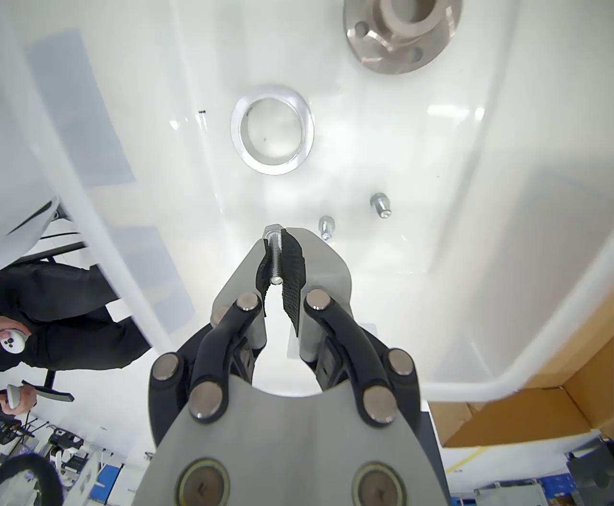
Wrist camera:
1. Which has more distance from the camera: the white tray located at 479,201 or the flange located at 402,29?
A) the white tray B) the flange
A
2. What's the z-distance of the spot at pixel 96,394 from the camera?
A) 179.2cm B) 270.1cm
B
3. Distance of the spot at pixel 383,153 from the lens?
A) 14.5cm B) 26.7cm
A
